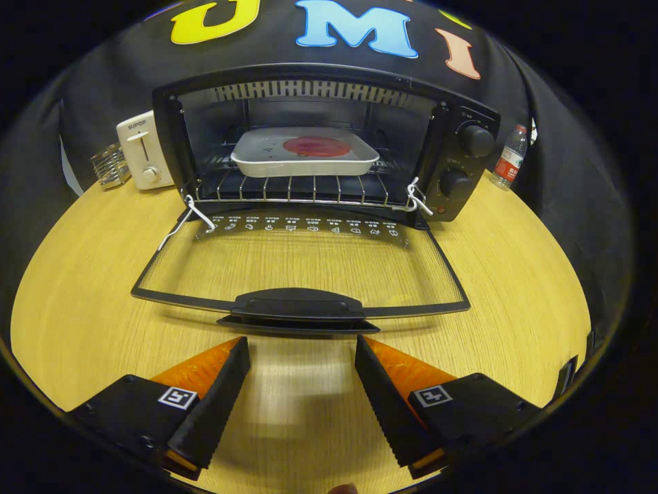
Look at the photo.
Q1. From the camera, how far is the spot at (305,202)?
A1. 231 mm, roughly.

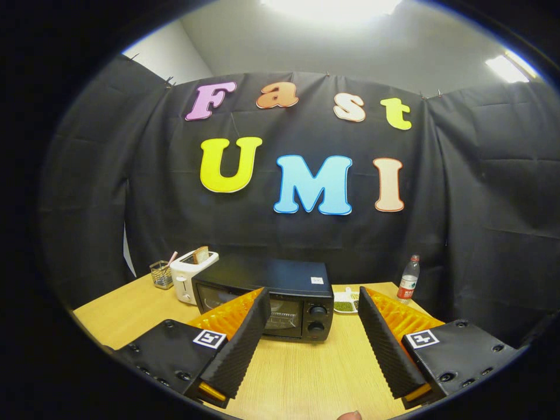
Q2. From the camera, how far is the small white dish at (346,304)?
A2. 532 mm, roughly.

